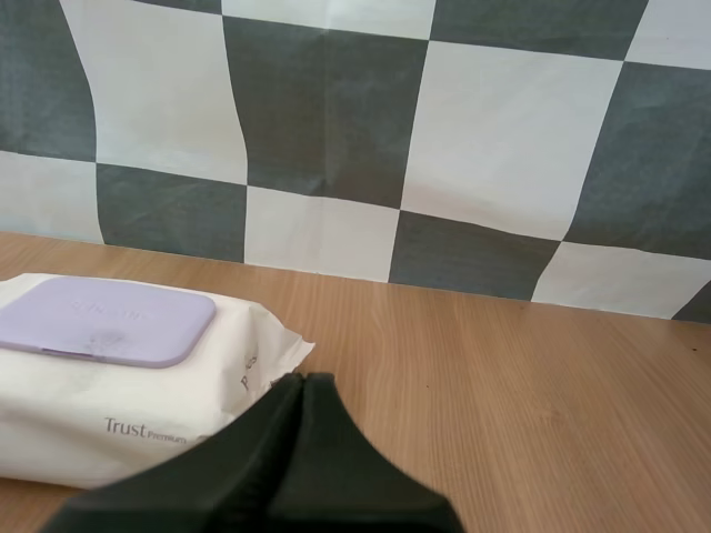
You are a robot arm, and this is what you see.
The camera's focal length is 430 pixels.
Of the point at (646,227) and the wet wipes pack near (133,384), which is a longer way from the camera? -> I think the point at (646,227).
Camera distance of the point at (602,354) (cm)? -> Approximately 39.8 cm.
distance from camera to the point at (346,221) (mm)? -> Approximately 436 mm.
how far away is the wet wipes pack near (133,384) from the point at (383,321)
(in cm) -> roughly 23.3 cm
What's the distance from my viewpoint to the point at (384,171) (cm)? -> It's about 39.6 cm away.
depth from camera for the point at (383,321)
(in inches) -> 15.8 in.
